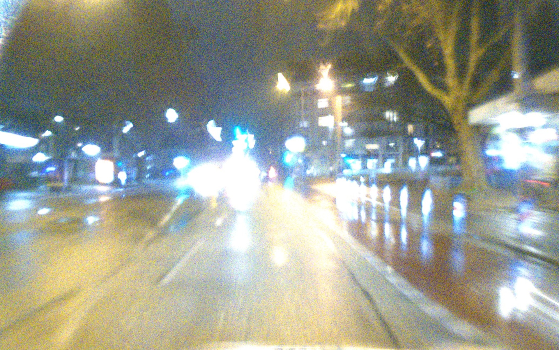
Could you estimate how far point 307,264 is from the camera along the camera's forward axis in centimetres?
698

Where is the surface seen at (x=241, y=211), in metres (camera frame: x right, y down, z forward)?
(-1.33, 1.17, 14.62)

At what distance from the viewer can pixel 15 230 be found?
36.7 ft

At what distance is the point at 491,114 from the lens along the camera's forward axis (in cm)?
1747

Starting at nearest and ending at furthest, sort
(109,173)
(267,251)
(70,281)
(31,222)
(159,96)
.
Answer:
1. (70,281)
2. (267,251)
3. (31,222)
4. (159,96)
5. (109,173)

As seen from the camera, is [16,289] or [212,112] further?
[212,112]

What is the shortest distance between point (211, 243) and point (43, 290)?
3.54 m

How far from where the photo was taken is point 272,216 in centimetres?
1346

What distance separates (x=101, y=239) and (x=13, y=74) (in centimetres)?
2650

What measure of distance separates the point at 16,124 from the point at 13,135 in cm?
68

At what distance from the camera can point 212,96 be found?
62136 mm

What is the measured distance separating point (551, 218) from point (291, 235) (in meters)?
5.02

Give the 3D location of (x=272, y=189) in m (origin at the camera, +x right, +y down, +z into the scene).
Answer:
(-1.38, 2.05, 58.01)

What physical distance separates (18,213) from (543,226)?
1458 centimetres

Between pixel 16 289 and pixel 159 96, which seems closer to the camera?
pixel 16 289

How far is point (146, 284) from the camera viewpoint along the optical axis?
5868mm

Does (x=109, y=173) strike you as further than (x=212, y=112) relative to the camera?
No

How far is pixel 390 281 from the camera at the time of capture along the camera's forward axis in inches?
240

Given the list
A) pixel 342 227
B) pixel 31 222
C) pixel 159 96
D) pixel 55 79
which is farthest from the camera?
pixel 159 96

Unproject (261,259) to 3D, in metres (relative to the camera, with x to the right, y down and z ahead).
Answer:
(-0.35, 1.30, 7.36)

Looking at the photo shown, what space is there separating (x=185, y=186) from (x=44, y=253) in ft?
194

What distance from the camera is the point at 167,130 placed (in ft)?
215

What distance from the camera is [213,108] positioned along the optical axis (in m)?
64.3
